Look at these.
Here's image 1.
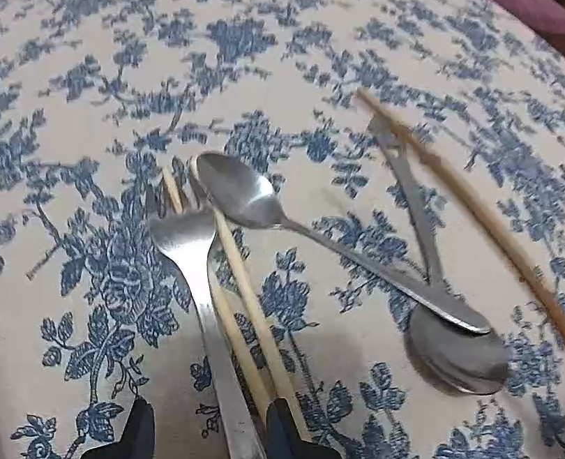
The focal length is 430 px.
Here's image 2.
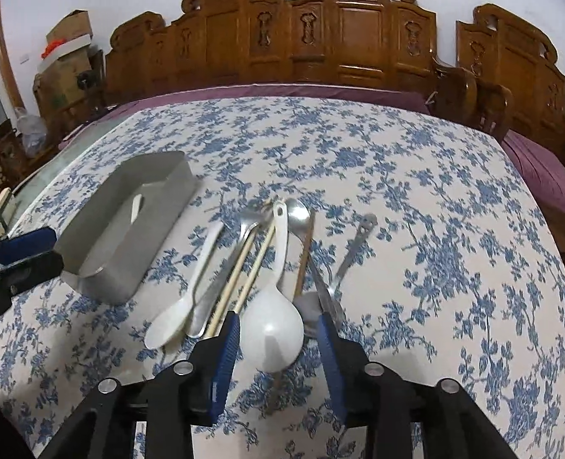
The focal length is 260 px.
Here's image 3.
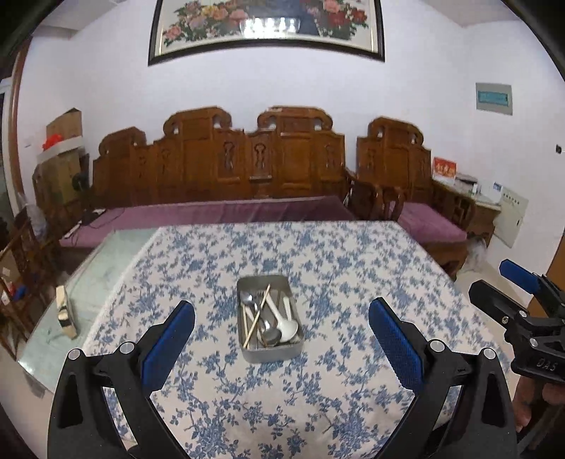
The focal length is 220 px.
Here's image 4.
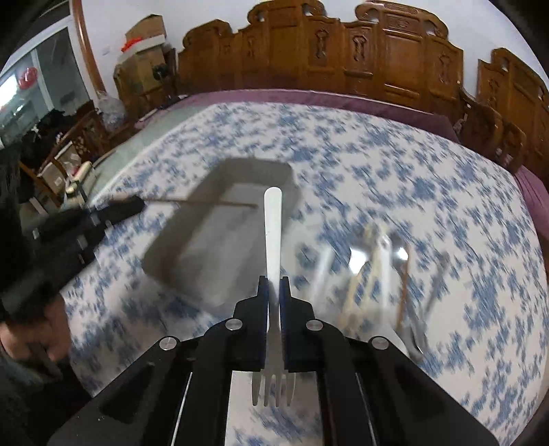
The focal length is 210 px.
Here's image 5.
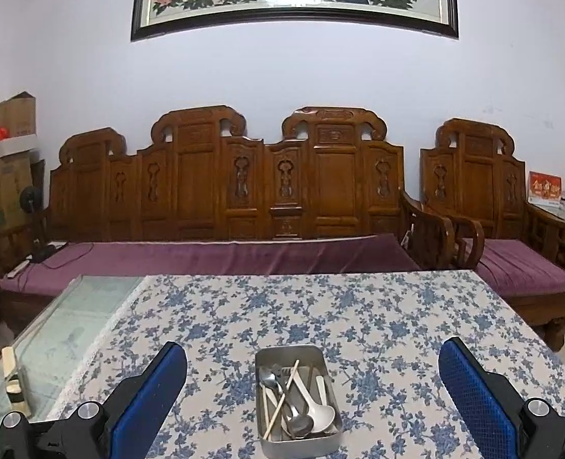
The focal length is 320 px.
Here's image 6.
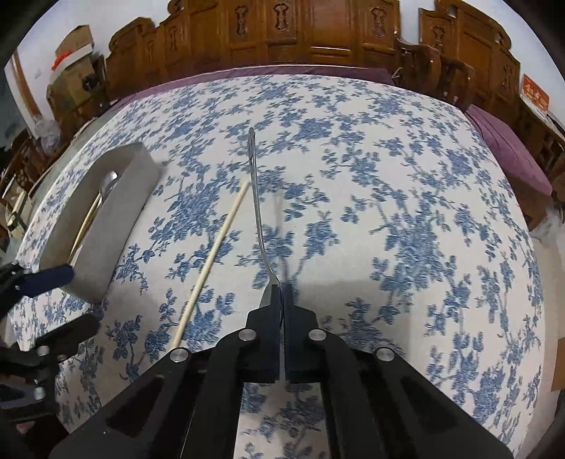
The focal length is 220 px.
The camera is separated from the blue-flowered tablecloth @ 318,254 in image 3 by 69.8 centimeters.
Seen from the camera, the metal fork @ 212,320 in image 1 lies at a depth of 15.6 centimeters.
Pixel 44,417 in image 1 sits 12.8 centimeters from the camera.
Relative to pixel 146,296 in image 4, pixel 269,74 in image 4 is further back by 85.1 centimeters.
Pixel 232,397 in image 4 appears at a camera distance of 15.6 centimeters.
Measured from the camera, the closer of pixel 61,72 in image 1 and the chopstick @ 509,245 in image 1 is the chopstick @ 509,245 in image 1.
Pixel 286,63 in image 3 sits 114.8 centimeters from the camera.
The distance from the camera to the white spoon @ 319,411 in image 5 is 43.8 centimeters.
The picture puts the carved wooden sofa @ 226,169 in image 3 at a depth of 141.1 centimeters.
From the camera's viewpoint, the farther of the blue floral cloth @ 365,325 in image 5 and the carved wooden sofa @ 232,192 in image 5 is the carved wooden sofa.
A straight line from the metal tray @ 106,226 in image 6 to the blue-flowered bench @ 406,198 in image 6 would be 32.1 centimeters long.
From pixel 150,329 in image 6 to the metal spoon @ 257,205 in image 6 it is 15.6 centimeters.
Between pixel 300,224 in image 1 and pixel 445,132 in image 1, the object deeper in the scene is pixel 445,132 in image 1.
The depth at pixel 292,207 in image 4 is 29.6 centimeters.
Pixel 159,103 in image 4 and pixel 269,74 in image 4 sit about 99.1 centimeters from each other.
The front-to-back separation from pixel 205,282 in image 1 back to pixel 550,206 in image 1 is 6.0 centimeters.
